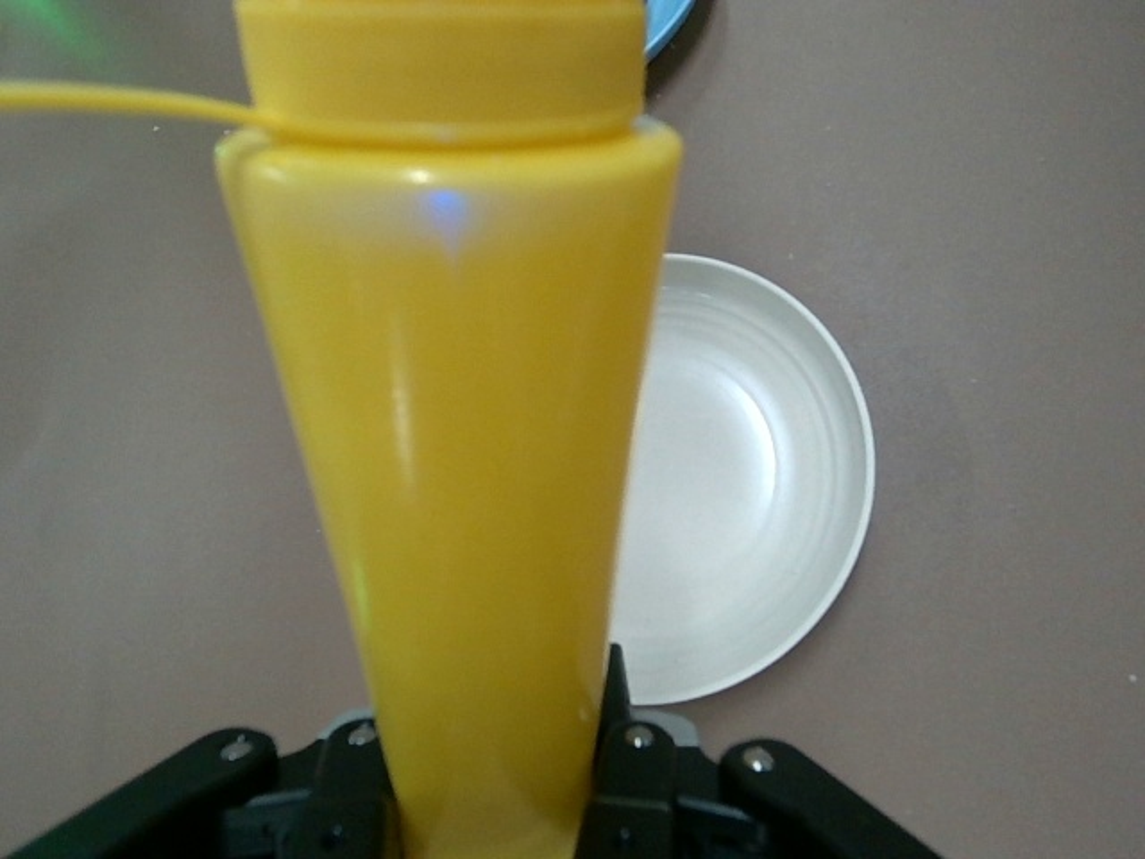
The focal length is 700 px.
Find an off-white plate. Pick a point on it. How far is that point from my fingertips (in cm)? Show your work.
Where the fingertips would meet: at (531, 684), depth ≈ 16.4 cm
Off-white plate: at (748, 496), depth ≈ 29.9 cm
Forward = object depth - fingertip depth = 29.9 - 16.4 = 13.5 cm
Right of the fingertips ≈ 8.5 cm
Down from the fingertips ≈ -3.2 cm
Total distance = sqrt(forward^2 + right^2 + down^2) = sqrt(13.5^2 + 8.5^2 + (-3.2)^2) = 16.3 cm
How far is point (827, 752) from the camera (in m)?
0.27
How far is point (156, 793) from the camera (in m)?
0.10
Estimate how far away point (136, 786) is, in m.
0.10
